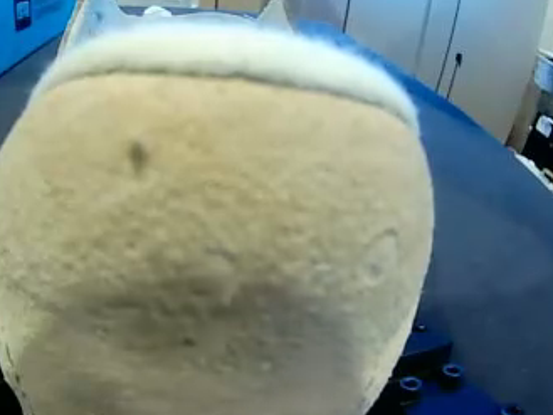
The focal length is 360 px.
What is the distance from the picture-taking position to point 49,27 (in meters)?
0.427

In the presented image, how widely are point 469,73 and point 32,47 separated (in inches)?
103.52

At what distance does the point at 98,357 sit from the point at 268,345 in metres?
0.022

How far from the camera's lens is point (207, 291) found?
3.9 centimetres

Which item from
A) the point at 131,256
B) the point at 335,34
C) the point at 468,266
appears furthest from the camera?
the point at 335,34

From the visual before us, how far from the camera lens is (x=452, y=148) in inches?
13.90

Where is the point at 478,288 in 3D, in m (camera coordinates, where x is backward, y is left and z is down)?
(-0.189, -0.126, 0.051)

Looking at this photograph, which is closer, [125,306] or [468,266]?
[125,306]

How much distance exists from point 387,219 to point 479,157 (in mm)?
383

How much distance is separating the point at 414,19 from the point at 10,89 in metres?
2.304

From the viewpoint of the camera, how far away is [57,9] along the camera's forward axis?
0.446 metres

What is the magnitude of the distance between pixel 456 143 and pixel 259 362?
1.301ft

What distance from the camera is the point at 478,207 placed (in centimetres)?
26.4

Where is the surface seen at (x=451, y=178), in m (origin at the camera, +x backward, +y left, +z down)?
(-0.293, -0.160, -0.021)

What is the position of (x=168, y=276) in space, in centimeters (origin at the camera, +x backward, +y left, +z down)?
(-3.7, 1.2, 0.8)

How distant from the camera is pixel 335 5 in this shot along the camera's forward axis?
75.62 inches

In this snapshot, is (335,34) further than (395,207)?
Yes

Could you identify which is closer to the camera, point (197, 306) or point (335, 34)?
point (197, 306)

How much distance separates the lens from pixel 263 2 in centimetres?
193.3

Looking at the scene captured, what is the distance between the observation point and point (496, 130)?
244.8cm

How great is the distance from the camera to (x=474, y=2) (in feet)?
6.198

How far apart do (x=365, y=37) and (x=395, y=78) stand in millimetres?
1759

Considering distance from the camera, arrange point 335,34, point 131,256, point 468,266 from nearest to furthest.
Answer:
point 131,256 < point 468,266 < point 335,34
